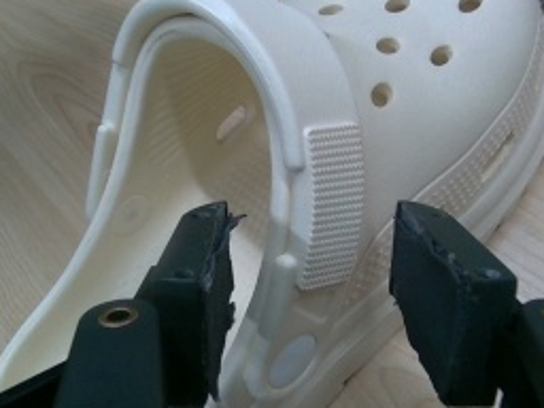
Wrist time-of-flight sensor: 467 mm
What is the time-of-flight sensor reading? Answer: The time-of-flight sensor reads 467 mm.
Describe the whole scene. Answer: A cream-colored clog with round holes in its upper rests on a light wood-grain surface. Its strap is flipped forward over the opening and has a textured patch on its side. Two dark gripper fingers with worn, ragged edges reach in from the bottom, one on each side of the strap.
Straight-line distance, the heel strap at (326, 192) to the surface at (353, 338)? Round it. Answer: 6 centimetres
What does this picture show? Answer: A robot gripper's two dark fingers are positioned around the strap of a cream foam clog.
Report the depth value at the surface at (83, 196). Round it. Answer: 25 centimetres
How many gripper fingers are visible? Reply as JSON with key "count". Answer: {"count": 2}
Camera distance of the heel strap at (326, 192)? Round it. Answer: 10 centimetres
